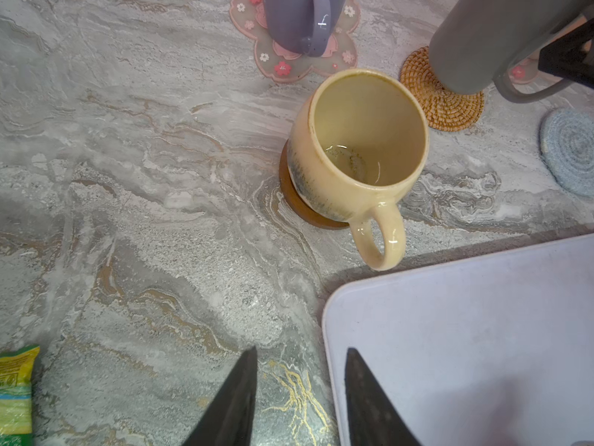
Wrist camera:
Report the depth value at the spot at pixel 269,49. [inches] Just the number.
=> 10.9
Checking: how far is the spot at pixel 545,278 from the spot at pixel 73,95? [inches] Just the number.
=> 20.2
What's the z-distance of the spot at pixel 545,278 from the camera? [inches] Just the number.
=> 10.4
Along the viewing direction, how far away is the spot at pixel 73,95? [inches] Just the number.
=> 9.5
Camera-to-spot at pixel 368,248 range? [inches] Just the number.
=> 7.8
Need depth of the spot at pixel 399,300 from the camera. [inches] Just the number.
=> 9.5
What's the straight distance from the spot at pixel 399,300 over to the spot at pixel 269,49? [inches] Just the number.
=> 11.2
